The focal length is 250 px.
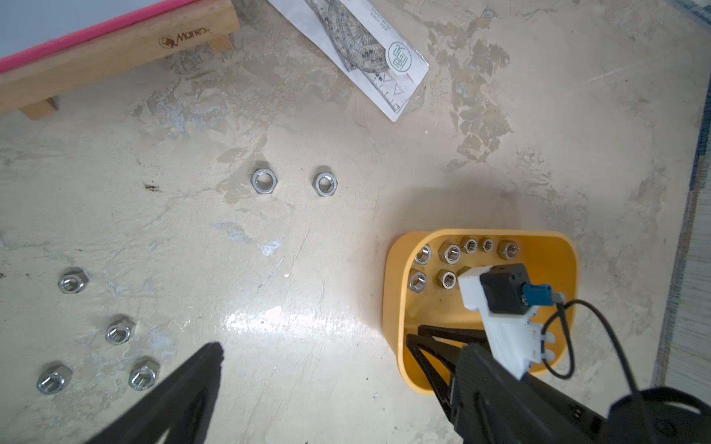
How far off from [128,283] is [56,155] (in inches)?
4.59

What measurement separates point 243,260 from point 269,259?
0.025 m

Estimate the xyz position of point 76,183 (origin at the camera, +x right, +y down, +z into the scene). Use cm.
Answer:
(-23.2, -2.6, 21.4)

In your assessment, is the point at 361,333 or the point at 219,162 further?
the point at 361,333

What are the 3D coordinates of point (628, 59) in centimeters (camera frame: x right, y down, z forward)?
(45.3, -23.2, 39.5)

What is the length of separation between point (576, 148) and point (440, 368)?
1.210 ft

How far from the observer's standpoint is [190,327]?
0.247 meters

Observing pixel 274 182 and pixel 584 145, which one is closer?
pixel 274 182

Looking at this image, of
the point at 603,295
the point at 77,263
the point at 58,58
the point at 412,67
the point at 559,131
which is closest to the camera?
the point at 58,58

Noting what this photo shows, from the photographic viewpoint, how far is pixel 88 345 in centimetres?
22.5

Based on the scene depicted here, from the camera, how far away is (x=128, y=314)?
232 millimetres

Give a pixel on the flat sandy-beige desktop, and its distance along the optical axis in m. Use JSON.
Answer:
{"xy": [346, 269], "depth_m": 0.288}

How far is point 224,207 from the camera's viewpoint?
248mm

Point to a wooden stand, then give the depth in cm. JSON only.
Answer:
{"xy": [115, 50], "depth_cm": 17.1}

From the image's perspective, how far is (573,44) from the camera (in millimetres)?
361

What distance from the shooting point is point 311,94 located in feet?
0.863

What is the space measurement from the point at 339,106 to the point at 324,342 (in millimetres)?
249

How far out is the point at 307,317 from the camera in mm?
279

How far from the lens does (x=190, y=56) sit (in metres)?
0.231

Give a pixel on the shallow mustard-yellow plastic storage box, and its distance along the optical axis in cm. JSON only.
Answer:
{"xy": [392, 299], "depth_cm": 27.3}
